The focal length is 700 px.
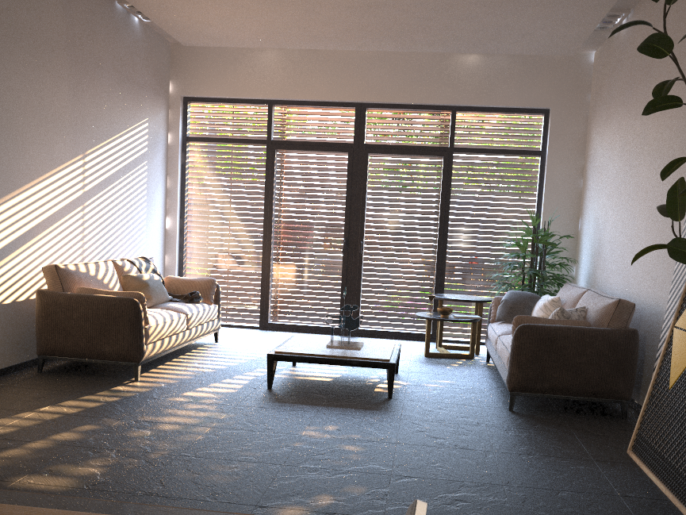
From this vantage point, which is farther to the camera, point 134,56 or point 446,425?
point 134,56

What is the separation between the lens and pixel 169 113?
905 cm

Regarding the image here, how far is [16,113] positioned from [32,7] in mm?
913

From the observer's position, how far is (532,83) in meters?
8.49

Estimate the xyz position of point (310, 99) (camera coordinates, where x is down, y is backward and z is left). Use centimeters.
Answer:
(-194, -884, 40)

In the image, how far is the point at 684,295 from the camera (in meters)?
4.30

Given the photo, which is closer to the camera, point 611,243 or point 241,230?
point 611,243

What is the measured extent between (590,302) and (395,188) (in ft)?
11.9

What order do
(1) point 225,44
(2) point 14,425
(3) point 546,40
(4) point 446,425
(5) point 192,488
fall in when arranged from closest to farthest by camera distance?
1. (5) point 192,488
2. (2) point 14,425
3. (4) point 446,425
4. (3) point 546,40
5. (1) point 225,44

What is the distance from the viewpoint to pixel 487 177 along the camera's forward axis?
28.7 ft

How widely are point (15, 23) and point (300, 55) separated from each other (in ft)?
12.3

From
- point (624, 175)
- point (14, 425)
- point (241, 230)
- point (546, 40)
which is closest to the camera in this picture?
point (14, 425)

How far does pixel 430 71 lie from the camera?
28.3 feet

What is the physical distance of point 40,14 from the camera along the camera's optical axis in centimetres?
610

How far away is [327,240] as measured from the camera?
902 cm

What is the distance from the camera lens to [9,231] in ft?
18.8

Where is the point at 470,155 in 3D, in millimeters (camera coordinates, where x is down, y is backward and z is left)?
(-1255, -8772, -1575)

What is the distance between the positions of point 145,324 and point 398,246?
3921 mm

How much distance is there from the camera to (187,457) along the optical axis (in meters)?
3.86

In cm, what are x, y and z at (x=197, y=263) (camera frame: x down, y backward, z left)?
(9, -924, 191)

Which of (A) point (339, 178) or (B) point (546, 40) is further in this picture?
(A) point (339, 178)

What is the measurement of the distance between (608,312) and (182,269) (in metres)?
5.65

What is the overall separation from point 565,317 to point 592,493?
2.08 m
